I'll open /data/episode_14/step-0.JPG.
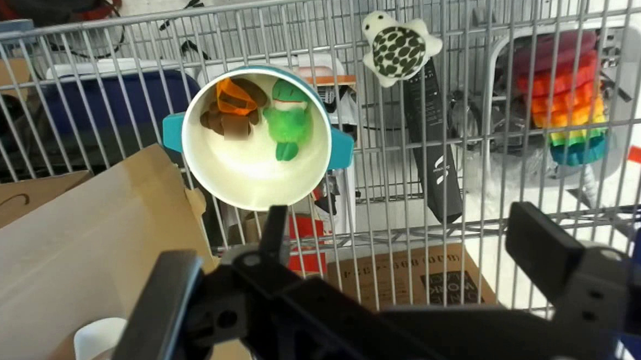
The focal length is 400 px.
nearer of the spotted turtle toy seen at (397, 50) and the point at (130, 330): point at (130, 330)
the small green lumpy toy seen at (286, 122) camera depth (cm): 35
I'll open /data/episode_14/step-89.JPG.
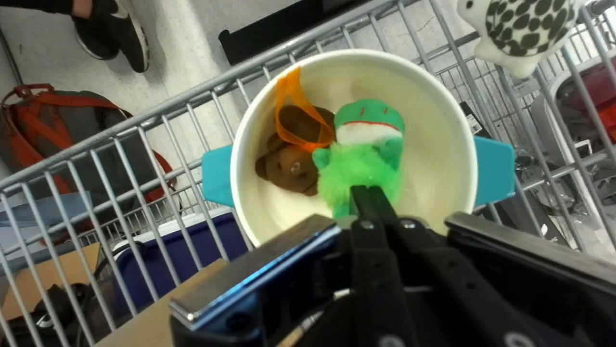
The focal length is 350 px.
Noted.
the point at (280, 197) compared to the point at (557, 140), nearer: point at (280, 197)
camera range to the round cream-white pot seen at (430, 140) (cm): 18
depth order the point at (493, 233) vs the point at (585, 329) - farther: point at (493, 233)
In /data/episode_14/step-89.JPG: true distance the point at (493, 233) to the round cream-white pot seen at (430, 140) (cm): 7
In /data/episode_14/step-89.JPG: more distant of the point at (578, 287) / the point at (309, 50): point at (309, 50)
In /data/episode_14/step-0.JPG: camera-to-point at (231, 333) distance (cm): 12
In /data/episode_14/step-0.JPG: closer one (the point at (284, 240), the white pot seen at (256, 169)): point at (284, 240)
